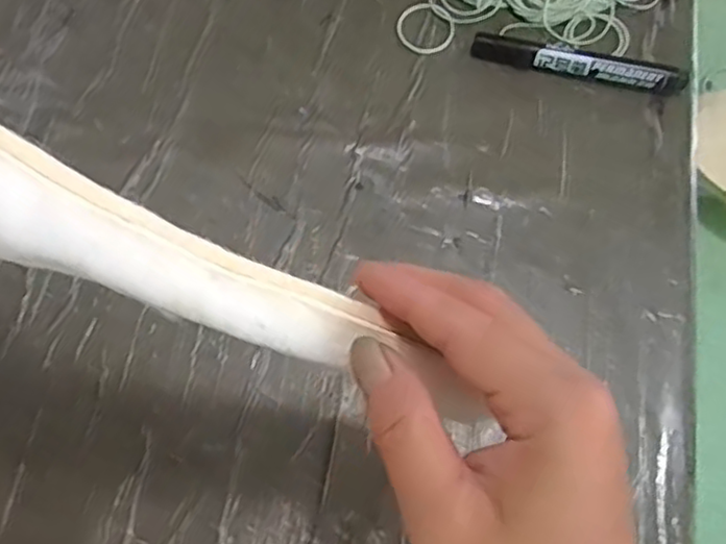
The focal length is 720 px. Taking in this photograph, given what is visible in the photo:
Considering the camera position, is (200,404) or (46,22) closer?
(200,404)

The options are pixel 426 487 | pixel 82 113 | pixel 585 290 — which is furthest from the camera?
pixel 82 113

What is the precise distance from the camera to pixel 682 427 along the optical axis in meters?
0.404

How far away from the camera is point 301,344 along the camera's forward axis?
0.765 ft

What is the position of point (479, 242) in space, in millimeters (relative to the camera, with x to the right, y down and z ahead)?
(73, -19, 452)

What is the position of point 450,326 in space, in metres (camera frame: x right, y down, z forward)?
(0.027, 0.017, 0.221)

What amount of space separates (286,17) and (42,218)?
0.368m

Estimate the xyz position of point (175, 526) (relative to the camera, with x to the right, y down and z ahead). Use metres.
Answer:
(-0.101, 0.137, 0.385)

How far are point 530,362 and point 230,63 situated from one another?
0.365 metres

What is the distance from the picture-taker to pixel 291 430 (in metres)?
0.405

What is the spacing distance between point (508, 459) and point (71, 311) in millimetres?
314

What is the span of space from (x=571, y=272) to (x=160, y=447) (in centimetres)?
26.4

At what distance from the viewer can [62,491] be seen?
0.390 meters

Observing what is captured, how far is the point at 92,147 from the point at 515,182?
0.278 m

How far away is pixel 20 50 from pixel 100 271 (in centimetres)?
37.4

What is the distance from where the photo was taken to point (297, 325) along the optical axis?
0.761 feet

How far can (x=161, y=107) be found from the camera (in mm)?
484

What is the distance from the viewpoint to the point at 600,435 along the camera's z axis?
0.203 m

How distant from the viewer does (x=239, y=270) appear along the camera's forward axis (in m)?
0.225

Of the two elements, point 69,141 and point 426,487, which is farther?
point 69,141

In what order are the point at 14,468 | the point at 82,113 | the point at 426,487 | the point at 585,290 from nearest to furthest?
the point at 426,487, the point at 14,468, the point at 585,290, the point at 82,113

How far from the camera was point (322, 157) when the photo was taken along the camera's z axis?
47.3 centimetres

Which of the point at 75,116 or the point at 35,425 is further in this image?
the point at 75,116
